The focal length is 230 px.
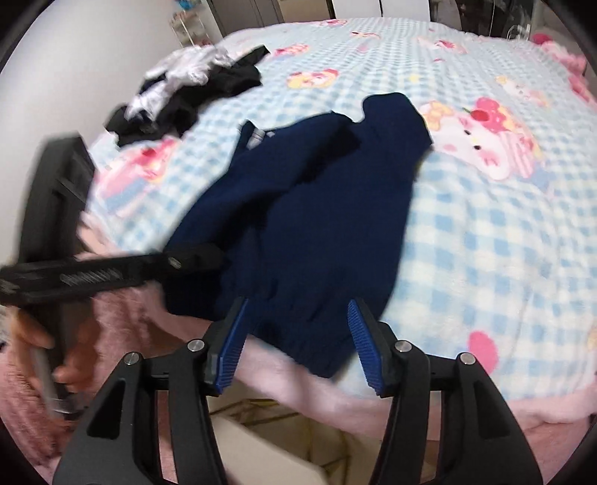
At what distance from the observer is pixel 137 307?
0.294 meters

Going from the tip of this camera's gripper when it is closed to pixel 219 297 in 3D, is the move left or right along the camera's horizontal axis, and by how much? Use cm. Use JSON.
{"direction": "left", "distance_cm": 5.4}

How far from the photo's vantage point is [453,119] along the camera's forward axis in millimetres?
225

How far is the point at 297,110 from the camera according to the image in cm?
27.6

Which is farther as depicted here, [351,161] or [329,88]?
[329,88]

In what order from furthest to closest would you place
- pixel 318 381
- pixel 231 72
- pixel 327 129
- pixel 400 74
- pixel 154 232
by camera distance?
pixel 231 72 > pixel 400 74 > pixel 154 232 > pixel 327 129 > pixel 318 381

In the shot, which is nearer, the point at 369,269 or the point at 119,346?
the point at 369,269

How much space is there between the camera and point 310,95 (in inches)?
11.39

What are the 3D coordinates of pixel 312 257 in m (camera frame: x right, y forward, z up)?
(0.010, 0.142, -0.009)

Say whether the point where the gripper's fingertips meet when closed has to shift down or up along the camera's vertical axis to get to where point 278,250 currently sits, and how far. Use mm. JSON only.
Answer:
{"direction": "up", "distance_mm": 32}

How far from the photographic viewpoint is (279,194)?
6.39 inches

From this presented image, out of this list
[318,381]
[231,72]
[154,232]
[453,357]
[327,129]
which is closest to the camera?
[453,357]

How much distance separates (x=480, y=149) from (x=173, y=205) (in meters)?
0.357

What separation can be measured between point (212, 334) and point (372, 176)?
0.543ft

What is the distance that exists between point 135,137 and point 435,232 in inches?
23.80

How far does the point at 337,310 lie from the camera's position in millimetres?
126

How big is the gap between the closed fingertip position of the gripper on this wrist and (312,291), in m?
0.012

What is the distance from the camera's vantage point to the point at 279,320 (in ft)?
0.428

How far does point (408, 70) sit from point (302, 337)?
0.467m

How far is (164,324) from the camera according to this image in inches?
7.55

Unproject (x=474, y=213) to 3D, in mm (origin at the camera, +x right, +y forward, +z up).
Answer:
(144, 143, 25)

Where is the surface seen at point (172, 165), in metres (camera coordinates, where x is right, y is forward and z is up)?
(-0.166, 0.265, 0.105)

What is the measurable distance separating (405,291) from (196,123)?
0.424 m

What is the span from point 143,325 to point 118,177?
0.238 m

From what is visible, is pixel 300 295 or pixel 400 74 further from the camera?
pixel 400 74

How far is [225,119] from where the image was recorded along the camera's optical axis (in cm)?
32.1

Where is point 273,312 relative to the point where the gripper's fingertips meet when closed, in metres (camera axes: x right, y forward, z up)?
(-0.015, 0.003, -0.005)
